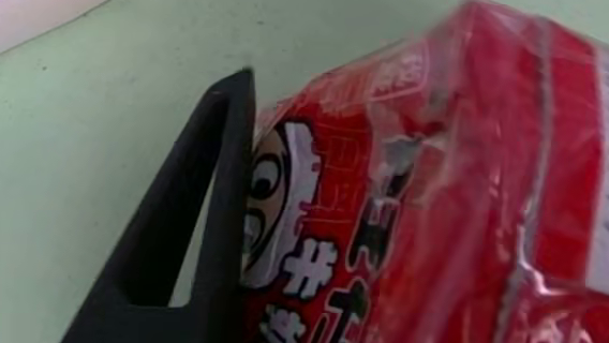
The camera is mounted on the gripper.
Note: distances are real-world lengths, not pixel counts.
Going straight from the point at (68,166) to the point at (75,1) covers 1.5 inches.
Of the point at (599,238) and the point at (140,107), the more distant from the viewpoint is the point at (140,107).
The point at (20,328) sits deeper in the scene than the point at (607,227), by 3.2 inches.
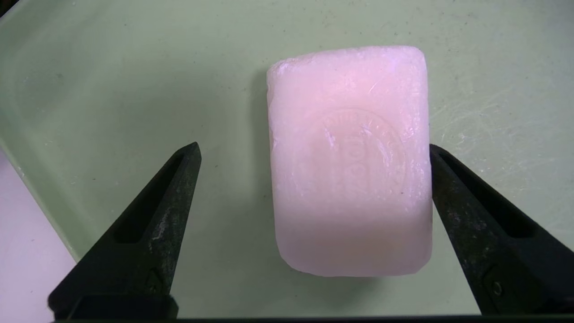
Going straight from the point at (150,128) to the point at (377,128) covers 4.3 inches.
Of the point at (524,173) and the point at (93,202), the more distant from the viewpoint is the point at (93,202).
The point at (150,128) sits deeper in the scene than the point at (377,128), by 1.7 inches.
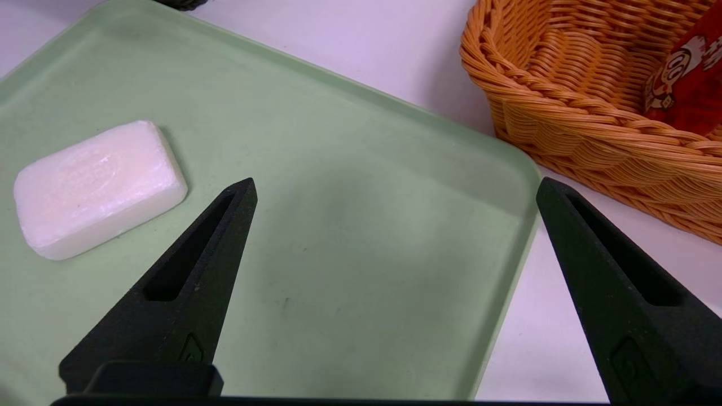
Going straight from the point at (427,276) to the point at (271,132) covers 5.7 inches.
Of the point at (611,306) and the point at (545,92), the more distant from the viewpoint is the point at (545,92).
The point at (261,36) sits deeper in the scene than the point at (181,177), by 3.0 inches.
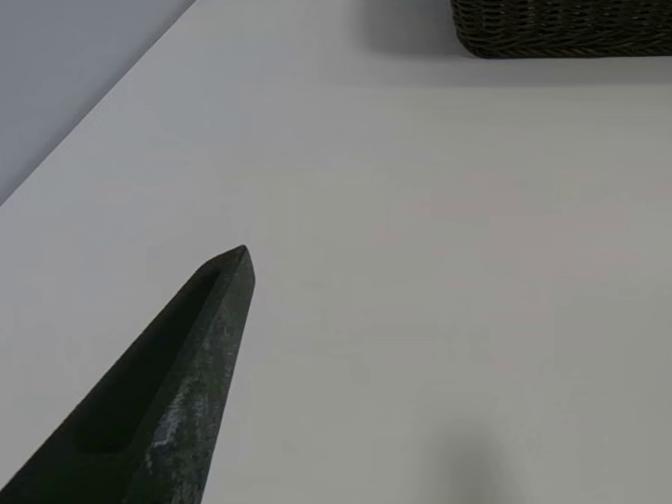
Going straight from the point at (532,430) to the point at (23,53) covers 13.8 inches.
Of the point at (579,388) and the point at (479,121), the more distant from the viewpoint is the point at (479,121).
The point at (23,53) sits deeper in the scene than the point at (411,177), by 2.0 inches.
